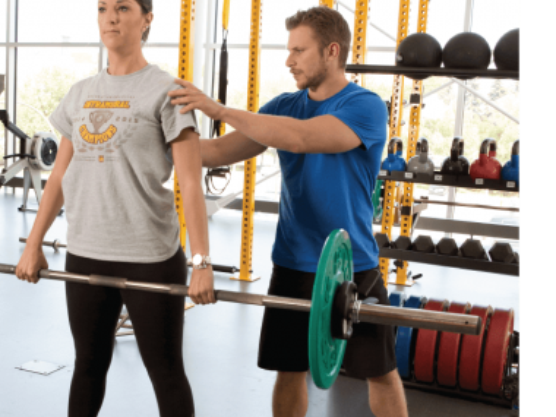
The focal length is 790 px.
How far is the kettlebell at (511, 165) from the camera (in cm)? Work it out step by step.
Opposite edges: (517, 139), (516, 184)
Real span ≈ 19.2 cm
Span in pixels = √((517 − 516)² + (184 − 139)²) = 45 px
Distance = focal length × real span ÷ span in pixels = 790 × 19.2 ÷ 45 = 337.1 cm
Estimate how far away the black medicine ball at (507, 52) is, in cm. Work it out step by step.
Opposite edges: (513, 28), (513, 71)
Real span ≈ 16.9 cm
Span in pixels = 71 − 28 = 43 px
Distance = focal length × real span ÷ span in pixels = 790 × 16.9 ÷ 43 = 310.5 cm
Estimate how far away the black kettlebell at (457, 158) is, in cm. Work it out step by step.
Opposite edges: (455, 136), (455, 174)
Real span ≈ 17.0 cm
Span in pixels = 174 − 136 = 38 px
Distance = focal length × real span ÷ span in pixels = 790 × 17.0 ÷ 38 = 353.4 cm
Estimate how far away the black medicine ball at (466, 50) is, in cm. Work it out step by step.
Opposite edges: (441, 52), (491, 52)
Real span ≈ 20.2 cm
Span in pixels = 491 − 441 = 50 px
Distance = focal length × real span ÷ span in pixels = 790 × 20.2 ÷ 50 = 319.2 cm
